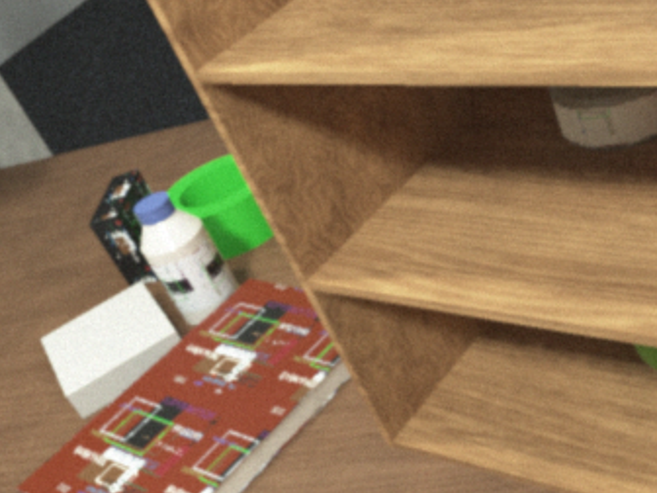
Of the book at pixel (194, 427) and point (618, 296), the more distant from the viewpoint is the book at pixel (194, 427).
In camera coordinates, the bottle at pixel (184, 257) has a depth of 902 millimetres.
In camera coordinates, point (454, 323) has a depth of 732 millimetres.
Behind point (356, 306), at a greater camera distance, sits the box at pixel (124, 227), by 343 millimetres.
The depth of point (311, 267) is 634 millimetres.
